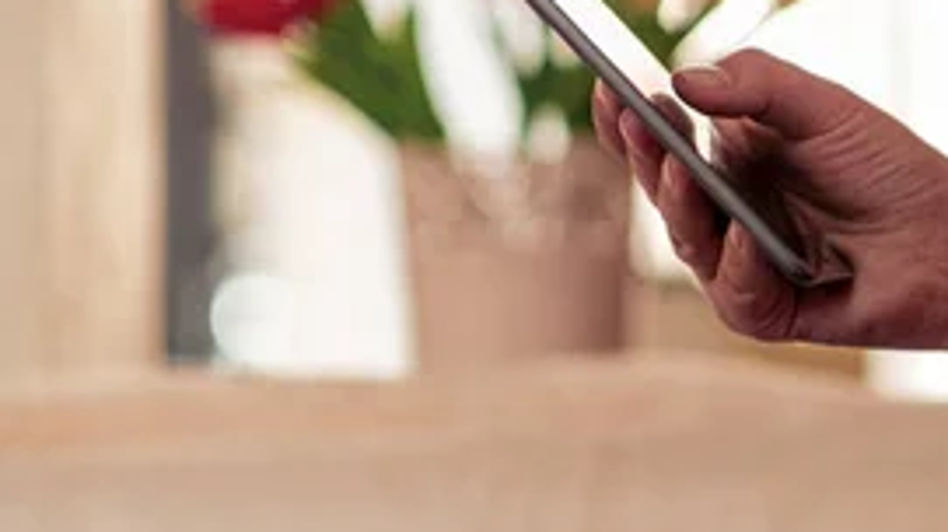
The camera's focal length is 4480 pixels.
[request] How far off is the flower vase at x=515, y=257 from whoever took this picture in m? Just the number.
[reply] 2.62
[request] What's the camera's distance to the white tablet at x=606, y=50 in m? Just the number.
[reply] 1.34
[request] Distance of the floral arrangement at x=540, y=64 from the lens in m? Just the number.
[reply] 2.68
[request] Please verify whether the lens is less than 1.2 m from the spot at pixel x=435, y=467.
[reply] no
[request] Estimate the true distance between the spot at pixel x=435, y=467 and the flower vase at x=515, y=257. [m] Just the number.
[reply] 0.71
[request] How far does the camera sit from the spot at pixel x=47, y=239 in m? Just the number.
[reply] 3.36
